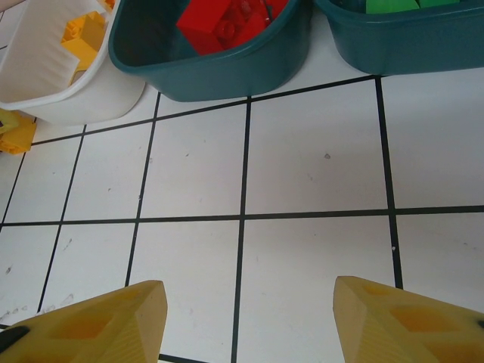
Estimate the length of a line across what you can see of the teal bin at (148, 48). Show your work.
Actual span: about 15.8 cm
Opposite edges: (109, 50), (308, 50)
Span in pixels = 308 - 109 = 199 px
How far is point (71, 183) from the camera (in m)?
0.31
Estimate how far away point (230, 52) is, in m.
0.19
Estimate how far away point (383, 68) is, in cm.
19.7
